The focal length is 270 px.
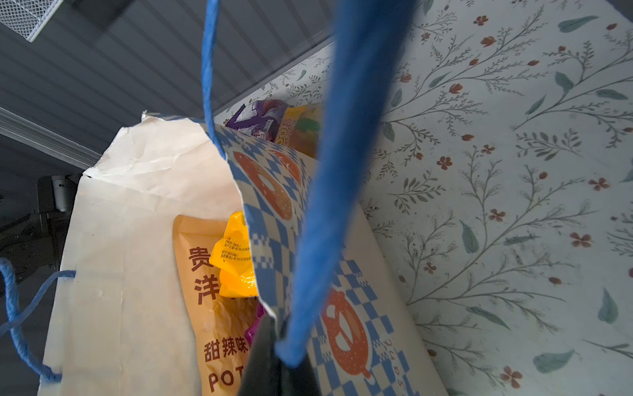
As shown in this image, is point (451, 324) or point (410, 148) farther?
point (410, 148)

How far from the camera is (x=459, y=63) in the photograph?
0.40 m

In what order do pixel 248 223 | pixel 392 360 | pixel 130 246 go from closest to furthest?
pixel 248 223 < pixel 392 360 < pixel 130 246

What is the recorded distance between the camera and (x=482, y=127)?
35.7cm

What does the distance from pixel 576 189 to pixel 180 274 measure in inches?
16.02

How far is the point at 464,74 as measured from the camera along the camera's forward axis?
1.279 ft

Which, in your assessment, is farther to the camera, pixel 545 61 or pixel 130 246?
pixel 545 61

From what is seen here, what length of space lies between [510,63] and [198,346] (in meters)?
0.47

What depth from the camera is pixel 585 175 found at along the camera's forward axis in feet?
0.99

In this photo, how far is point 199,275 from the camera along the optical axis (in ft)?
0.90

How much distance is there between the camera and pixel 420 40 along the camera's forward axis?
0.44 m

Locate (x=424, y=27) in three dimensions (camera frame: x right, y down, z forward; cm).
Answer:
(17.3, -26.1, 44.6)

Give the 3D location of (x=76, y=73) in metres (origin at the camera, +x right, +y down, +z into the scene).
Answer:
(-0.565, -0.274, 0.539)

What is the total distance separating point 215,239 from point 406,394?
225mm

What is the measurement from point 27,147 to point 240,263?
2.812ft

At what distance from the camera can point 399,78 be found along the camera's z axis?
43.6cm

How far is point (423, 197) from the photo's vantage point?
362mm
